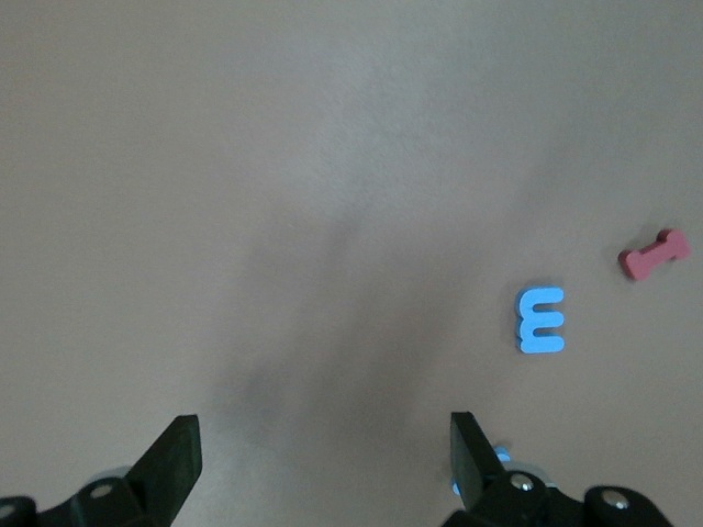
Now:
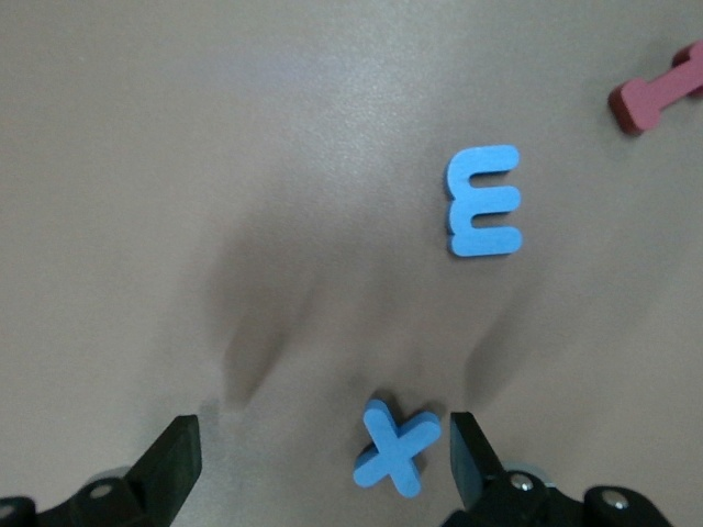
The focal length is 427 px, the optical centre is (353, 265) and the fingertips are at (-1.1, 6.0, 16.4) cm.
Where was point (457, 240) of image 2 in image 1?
[524, 344]
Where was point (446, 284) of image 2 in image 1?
[511, 368]
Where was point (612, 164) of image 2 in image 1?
[620, 296]
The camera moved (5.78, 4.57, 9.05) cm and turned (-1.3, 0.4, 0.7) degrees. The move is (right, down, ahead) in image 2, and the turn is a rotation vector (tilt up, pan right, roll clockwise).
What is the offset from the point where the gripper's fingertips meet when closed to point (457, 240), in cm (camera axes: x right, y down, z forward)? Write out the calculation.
Same point in image 1: (524, 344)
Lens distortion: small
Corrected for the turn = (524, 344) rotated by (1.3, -0.4, -0.7) degrees = (521, 332)
Disparity in y = 332 - 240 = 92 px
Pixels from centre = 332 - 265 = 67 px
Depth = (focal length × move down - pixels from centre × move ahead) / disparity = (427 × 4.57 - 67 × 9.05) / 92 = (1951.39 - 606.35) / 92 = 1345.04 / 92 = 14.6 cm
Right of the camera = (x - centre x) × depth / focal length = (457 - 353) × 14.6 / 427 = 3.6 cm
Down from the camera = (y - centre y) × depth / focal length = (240 - 265) × 14.6 / 427 = -0.9 cm
Offset = (right, down, depth) - fingertips = (3.6, -0.9, 14.6) - (-1.1, 6.0, 16.4) = (4.7, -6.9, -1.8) cm
Would the fingertips close on that exact spot? no
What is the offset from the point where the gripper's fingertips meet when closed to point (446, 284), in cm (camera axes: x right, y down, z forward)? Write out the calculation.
Same point in image 1: (511, 368)
Lens distortion: small
Corrected for the turn = (511, 368) rotated by (1.3, -0.4, -0.7) degrees = (508, 356)
Disparity in y = 356 - 284 = 72 px
Pixels from centre = 356 - 265 = 91 px
Depth = (focal length × move down - pixels from centre × move ahead) / disparity = (427 × 4.57 - 91 × 9.05) / 72 = (1951.39 - 823.55) / 72 = 1127.84 / 72 = 15.7 cm
Right of the camera = (x - centre x) × depth / focal length = (446 - 353) × 15.7 / 427 = 3.4 cm
Down from the camera = (y - centre y) × depth / focal length = (284 - 265) × 15.7 / 427 = 0.7 cm
Offset = (right, down, depth) - fingertips = (3.4, 0.7, 15.7) - (-1.1, 6.0, 16.4) = (4.5, -5.3, -0.7) cm
Would the fingertips close on that exact spot? no
